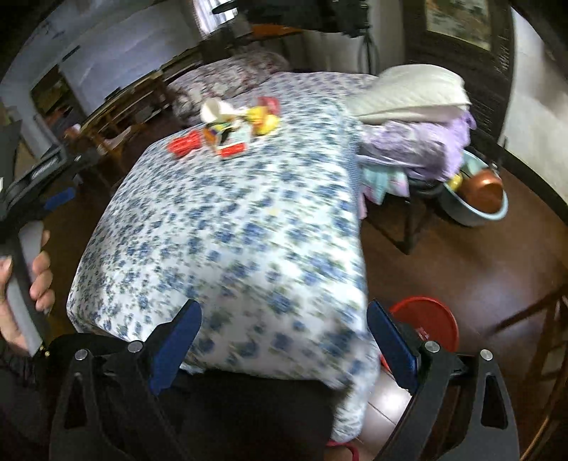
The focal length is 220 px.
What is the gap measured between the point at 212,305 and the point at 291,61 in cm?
202.9

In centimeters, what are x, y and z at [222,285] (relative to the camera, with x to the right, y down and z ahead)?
(-6.0, 4.2, 20.0)

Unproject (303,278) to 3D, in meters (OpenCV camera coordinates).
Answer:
(0.016, 0.031, 0.187)

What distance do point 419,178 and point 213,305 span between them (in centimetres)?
51.4

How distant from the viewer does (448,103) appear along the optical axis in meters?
0.299

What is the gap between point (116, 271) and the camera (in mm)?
250

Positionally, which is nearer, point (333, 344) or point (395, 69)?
point (333, 344)

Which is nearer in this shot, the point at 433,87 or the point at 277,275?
the point at 277,275

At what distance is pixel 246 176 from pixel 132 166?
1.749m

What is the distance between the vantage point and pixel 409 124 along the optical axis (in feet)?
1.358

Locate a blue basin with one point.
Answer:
[479,209]

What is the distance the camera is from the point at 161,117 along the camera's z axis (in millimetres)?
2410

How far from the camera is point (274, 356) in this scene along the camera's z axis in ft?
0.514

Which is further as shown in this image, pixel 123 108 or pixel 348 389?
pixel 123 108

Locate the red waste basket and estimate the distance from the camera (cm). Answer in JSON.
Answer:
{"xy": [431, 325], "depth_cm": 45.5}

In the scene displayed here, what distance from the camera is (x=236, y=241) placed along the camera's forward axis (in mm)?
225

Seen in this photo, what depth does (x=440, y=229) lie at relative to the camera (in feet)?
2.306

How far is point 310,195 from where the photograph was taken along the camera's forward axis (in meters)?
0.237

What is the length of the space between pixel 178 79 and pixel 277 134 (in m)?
1.423
